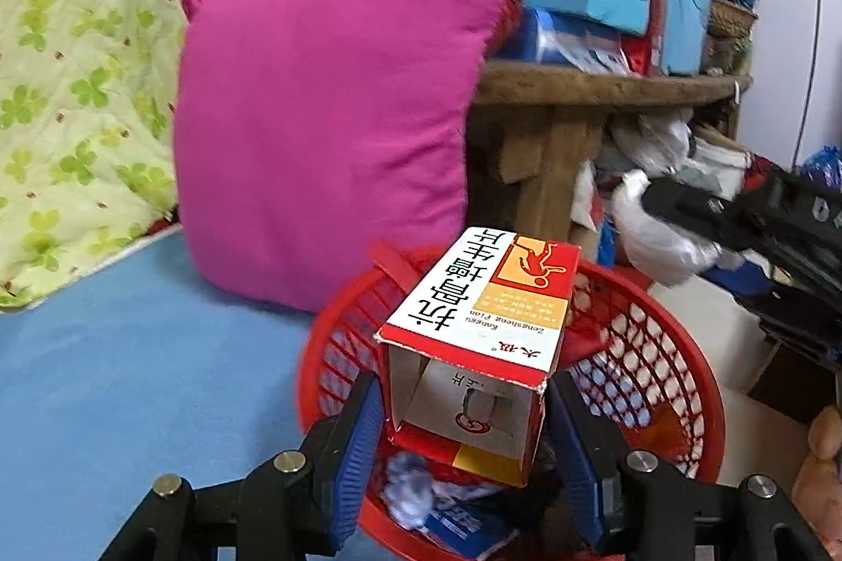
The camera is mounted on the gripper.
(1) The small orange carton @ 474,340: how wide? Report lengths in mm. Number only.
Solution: 47
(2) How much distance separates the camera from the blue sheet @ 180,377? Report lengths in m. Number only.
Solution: 0.348
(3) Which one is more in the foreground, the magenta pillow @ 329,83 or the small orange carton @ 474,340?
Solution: small orange carton
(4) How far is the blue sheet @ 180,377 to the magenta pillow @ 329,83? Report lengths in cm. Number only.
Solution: 31.5
